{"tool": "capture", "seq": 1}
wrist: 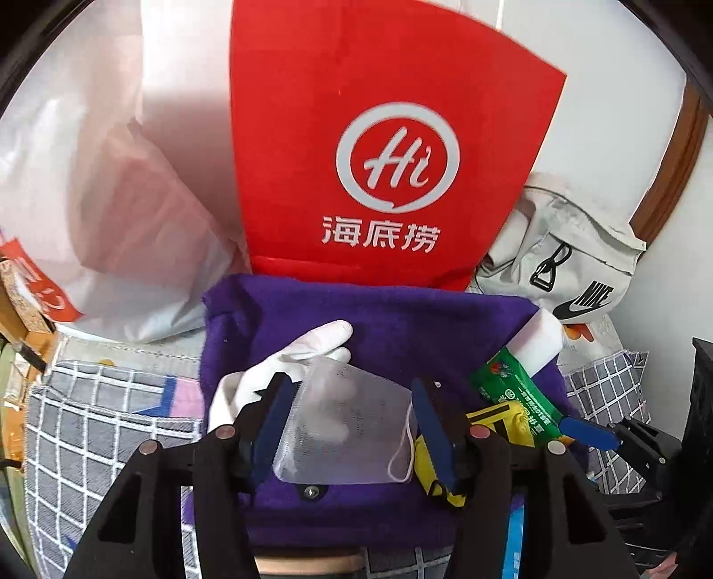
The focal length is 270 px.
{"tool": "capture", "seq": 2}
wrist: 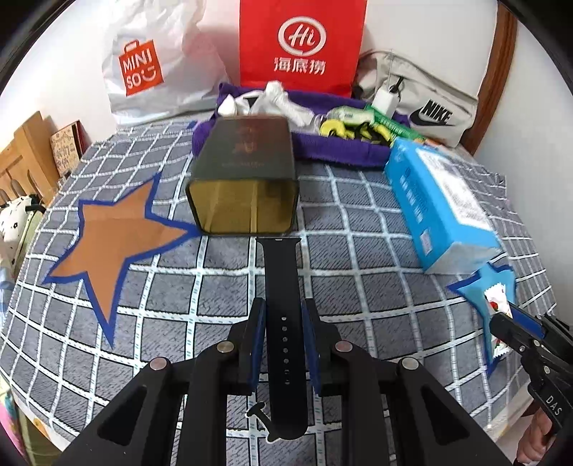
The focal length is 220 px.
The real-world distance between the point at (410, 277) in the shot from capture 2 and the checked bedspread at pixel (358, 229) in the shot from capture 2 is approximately 6.8 cm.
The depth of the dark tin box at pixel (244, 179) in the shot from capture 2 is 13.8 cm.
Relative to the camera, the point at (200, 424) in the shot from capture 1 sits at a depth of 18.3 cm.
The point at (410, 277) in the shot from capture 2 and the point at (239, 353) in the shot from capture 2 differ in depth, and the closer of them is the point at (239, 353) in the shot from capture 2.
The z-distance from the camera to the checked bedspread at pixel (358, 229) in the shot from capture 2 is 20.1 cm.
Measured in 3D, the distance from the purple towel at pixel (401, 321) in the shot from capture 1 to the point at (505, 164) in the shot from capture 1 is 17.4 cm.
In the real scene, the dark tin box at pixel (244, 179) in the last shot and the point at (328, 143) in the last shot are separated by 14.3 cm, point to point.
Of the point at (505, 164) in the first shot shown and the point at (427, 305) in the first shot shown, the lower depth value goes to the point at (505, 164) in the first shot shown.
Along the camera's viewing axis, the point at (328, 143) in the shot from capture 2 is 23.1 cm out.
